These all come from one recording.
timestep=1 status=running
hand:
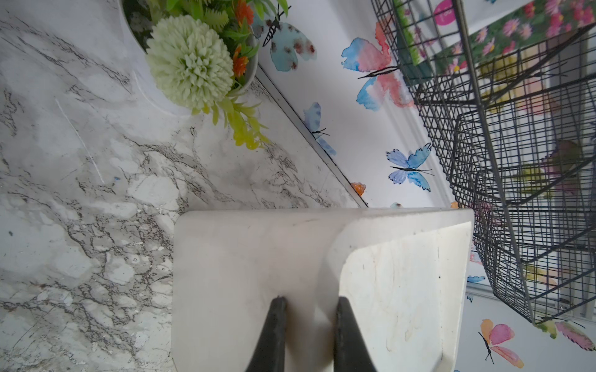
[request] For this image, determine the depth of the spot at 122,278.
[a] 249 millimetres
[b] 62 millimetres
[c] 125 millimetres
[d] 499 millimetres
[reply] a
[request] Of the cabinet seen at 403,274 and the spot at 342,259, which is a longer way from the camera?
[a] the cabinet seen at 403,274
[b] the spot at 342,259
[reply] a
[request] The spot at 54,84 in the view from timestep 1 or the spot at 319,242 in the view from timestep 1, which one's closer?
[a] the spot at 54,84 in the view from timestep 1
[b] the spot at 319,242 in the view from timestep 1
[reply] b
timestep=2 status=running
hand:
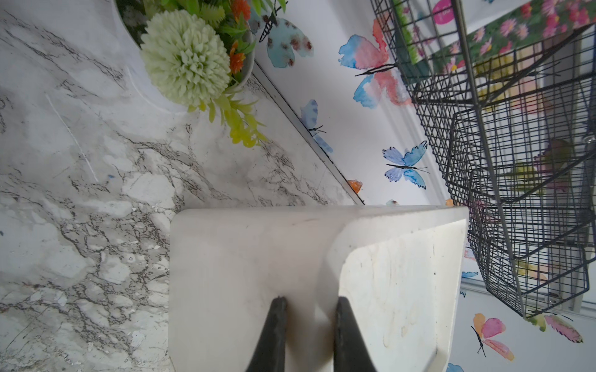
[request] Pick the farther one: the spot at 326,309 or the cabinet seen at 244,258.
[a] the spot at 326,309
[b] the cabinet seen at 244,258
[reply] b
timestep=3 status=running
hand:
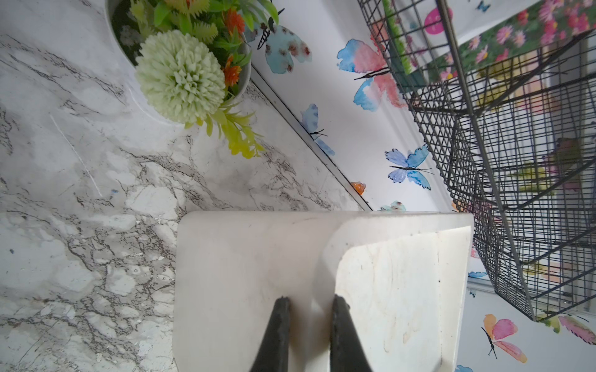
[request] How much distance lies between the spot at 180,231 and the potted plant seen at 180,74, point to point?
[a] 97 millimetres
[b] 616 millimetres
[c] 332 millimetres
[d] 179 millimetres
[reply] d
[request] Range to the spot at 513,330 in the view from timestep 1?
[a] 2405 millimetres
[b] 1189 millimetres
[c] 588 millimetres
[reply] c
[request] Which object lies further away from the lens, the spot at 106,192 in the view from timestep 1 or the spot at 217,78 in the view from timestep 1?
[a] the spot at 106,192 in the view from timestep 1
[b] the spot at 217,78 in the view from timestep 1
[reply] a
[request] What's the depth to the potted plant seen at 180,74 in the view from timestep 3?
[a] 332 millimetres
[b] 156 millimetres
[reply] b
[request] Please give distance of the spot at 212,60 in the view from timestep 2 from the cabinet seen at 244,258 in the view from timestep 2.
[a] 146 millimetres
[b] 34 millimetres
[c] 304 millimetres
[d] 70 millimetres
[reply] a
